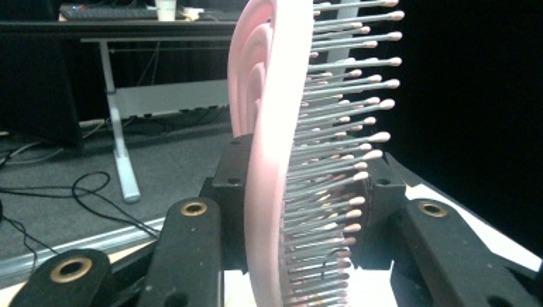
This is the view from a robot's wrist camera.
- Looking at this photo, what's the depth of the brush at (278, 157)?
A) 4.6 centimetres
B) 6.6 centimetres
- B
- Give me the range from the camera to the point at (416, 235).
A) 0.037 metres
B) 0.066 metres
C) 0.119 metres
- B
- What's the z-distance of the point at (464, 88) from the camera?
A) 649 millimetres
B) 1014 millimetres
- B
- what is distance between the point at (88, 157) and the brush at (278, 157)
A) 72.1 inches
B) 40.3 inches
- A
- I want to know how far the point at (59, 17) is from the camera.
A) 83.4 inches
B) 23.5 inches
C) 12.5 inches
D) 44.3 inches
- D
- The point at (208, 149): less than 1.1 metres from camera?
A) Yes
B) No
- B
